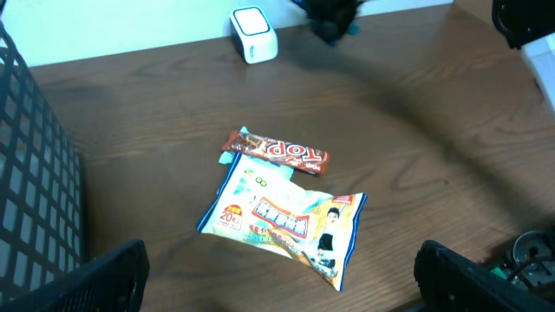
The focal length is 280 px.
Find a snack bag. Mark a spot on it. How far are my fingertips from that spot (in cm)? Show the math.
Where the fingertips would meet: pixel (276, 256), depth ~ 9.5 cm
Snack bag: pixel (293, 221), depth ~ 40.0 cm
Forward = object depth - fingertip depth = 40.0 - 9.5 = 30.5 cm
Right of the fingertips ~ 2.1 cm
Down from the fingertips ~ 5.9 cm
Distance = sqrt(forward**2 + right**2 + down**2) = sqrt(30.5**2 + 2.1**2 + 5.9**2) = 31.1 cm
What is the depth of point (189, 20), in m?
0.70
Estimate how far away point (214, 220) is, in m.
0.42
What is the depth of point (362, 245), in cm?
42.1
